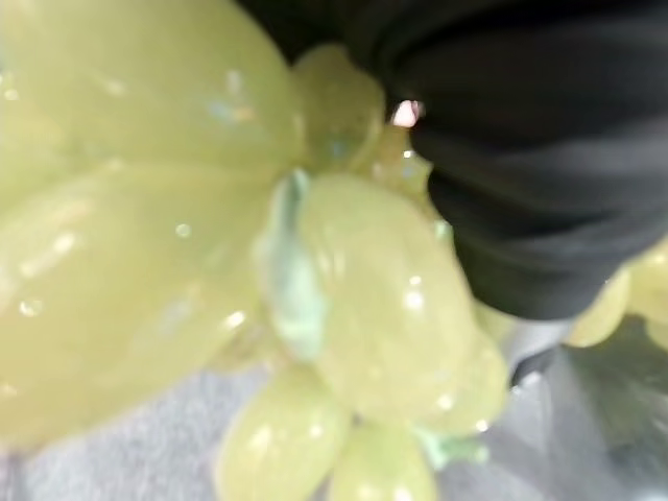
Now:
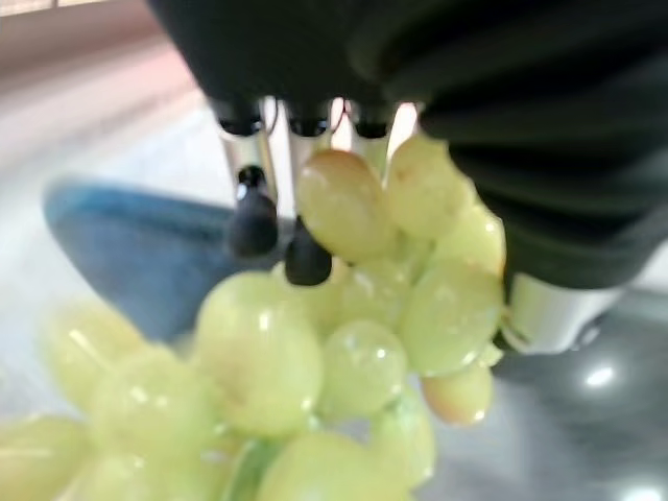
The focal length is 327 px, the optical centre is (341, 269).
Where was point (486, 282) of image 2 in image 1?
moved
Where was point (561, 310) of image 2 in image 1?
moved
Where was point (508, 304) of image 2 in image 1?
moved
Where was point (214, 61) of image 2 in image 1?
moved
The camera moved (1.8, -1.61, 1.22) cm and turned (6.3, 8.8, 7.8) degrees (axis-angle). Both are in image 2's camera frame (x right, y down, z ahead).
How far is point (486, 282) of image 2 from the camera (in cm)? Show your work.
Match in image 1: it moved, so can't triangulate
Estimated depth: about 8.4 cm
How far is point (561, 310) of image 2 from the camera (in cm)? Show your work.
Match in image 1: it moved, so can't triangulate
Estimated depth: about 7.1 cm
